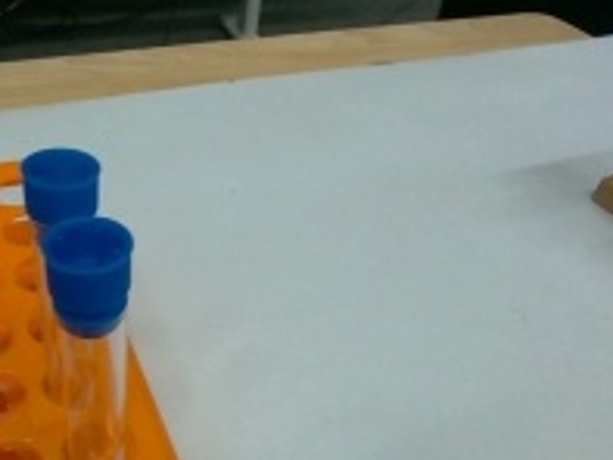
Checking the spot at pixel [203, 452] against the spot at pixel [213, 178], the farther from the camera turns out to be the spot at pixel [213, 178].
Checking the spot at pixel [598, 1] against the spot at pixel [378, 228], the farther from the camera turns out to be the spot at pixel [598, 1].
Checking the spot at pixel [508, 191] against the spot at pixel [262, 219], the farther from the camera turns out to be the spot at pixel [508, 191].
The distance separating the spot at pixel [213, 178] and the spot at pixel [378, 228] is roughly 87 millimeters.
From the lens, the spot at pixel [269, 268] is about 301 millimeters away.
